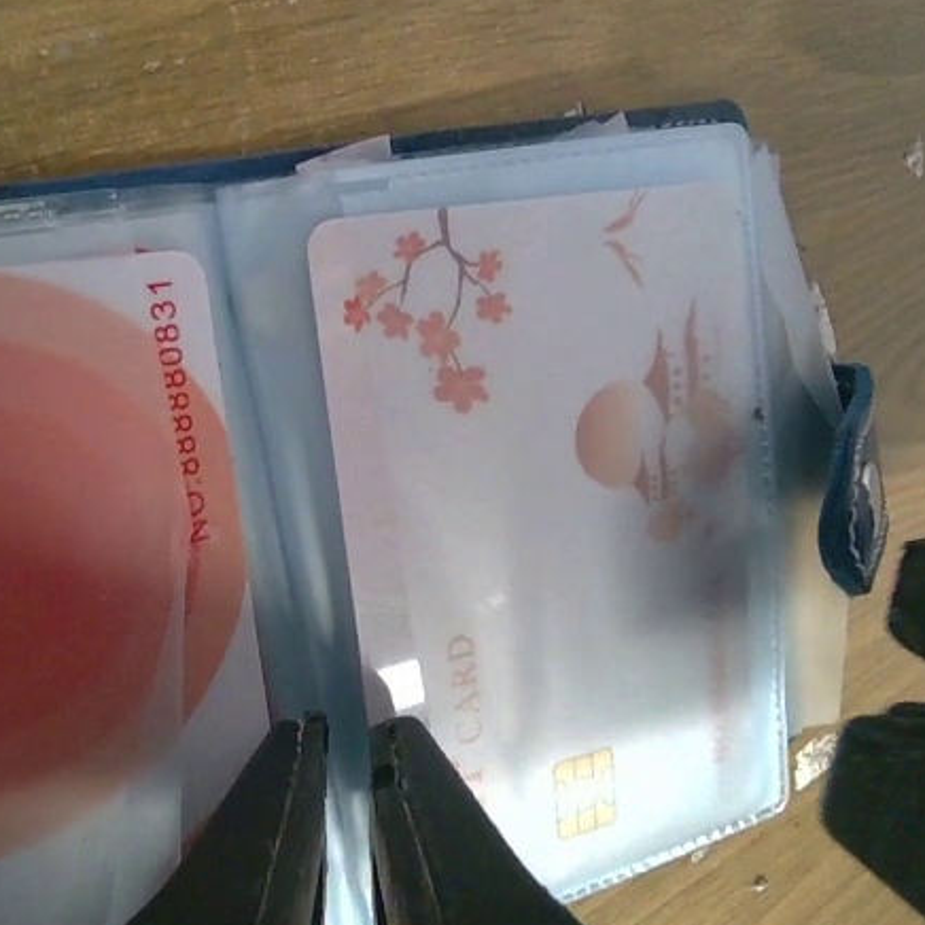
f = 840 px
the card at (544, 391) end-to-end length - 9 centimetres.
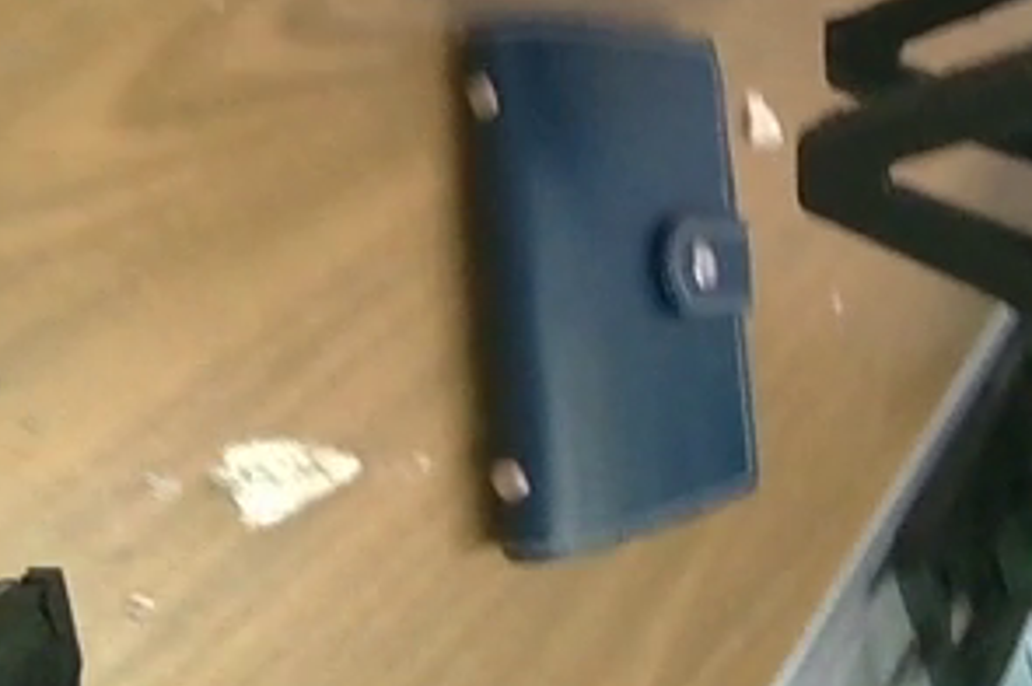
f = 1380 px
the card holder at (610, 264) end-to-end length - 10 centimetres.
